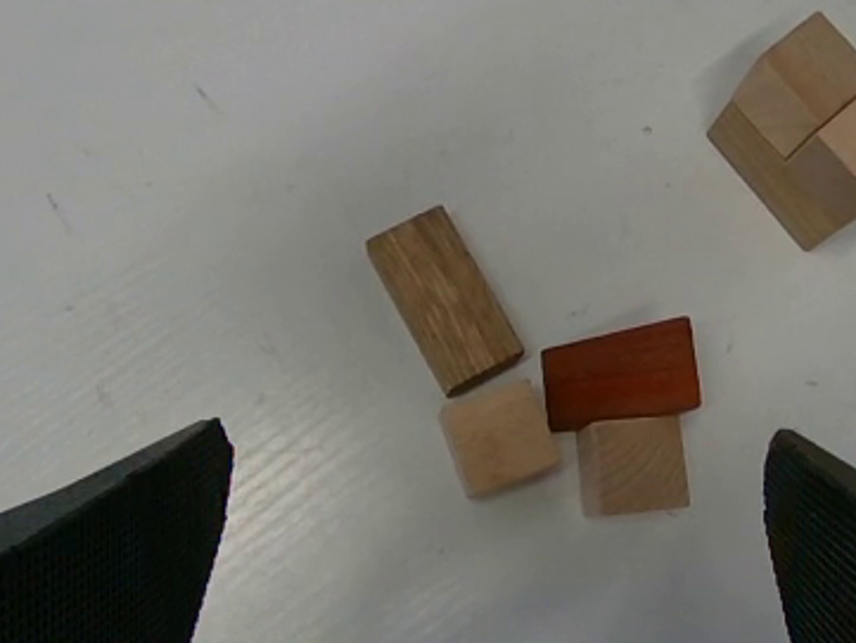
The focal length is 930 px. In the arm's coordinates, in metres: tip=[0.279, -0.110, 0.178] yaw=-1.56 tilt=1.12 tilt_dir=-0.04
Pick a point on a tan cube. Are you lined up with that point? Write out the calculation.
Tan cube: pixel (501, 444)
Going straight down, the gripper lands at: (460, 504)
Gap right in the picture ≈ 0.011 m
Gap up in the picture ≈ 0.017 m
Picture right, in the arm's axes = (cos(yaw), sin(yaw)) = (cos(-1.56), sin(-1.56)) = (0.011, -1.000)
Picture up, in the arm's axes = (-sin(yaw), cos(yaw)) = (1.000, 0.011)
Move = gap right * picture right + gap up * picture up = 0.011 * (0.011, -1.000) + 0.017 * (1.000, 0.011) = (0.017, -0.011) m
Target = tip + move = (0.279, -0.110) + (0.017, -0.011) = (0.296, -0.121) m
Distance to move = sqrt(0.017^2 + (-0.011)^2) = 0.02025 m
Lined up (within 0.02 m)? 0.02025 >= 0.02, so no
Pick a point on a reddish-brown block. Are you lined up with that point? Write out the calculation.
Reddish-brown block: pixel (639, 373)
Going straight down, the gripper lands at: (460, 504)
Gap right in the picture ≈ 0.055 m
Gap up in the picture ≈ 0.041 m
Picture right, in the arm's axes = (cos(yaw), sin(yaw)) = (cos(-1.56), sin(-1.56)) = (0.011, -1.000)
Picture up, in the arm's axes = (-sin(yaw), cos(yaw)) = (1.000, 0.011)
Move = gap right * picture right + gap up * picture up = 0.055 * (0.011, -1.000) + 0.041 * (1.000, 0.011) = (0.042, -0.055) m
Target = tip + move = (0.279, -0.110) + (0.042, -0.055) = (0.321, -0.165) m
Distance to move = sqrt(0.042^2 + (-0.055)^2) = 0.069 m
Lined up (within 0.02 m)? 0.069 >= 0.02, so no
